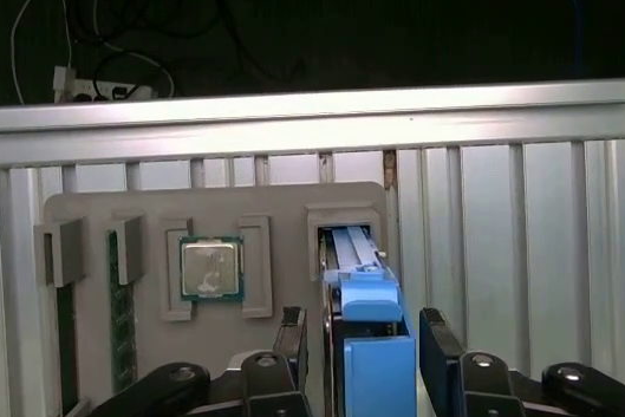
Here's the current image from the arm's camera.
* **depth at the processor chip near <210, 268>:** 26.9cm.
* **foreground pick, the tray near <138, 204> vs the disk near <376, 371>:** The disk.
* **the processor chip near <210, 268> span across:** 3.5cm.
